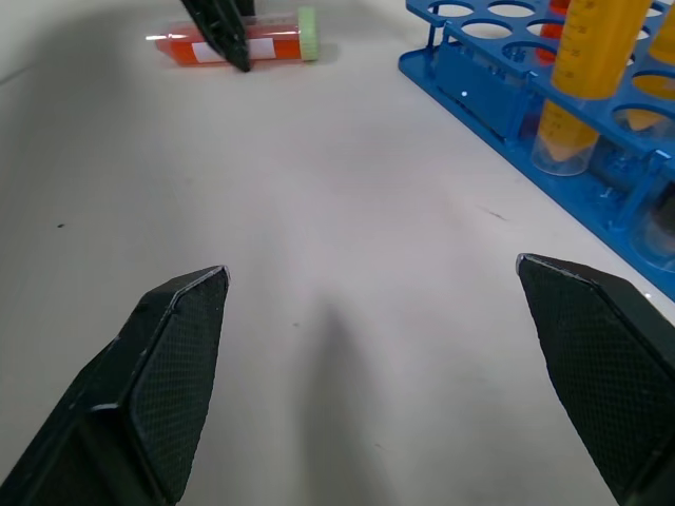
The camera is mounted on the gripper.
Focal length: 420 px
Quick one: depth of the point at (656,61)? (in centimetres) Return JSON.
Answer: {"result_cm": 20.3}
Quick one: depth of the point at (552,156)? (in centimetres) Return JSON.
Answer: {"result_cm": 20.5}
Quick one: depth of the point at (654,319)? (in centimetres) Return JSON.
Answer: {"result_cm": 6.5}
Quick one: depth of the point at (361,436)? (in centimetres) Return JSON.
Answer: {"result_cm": 13.0}
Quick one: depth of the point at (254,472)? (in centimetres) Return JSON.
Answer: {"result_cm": 12.2}
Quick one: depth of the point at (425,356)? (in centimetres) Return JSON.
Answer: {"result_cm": 14.7}
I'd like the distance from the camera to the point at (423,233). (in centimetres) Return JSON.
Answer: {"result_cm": 19.0}
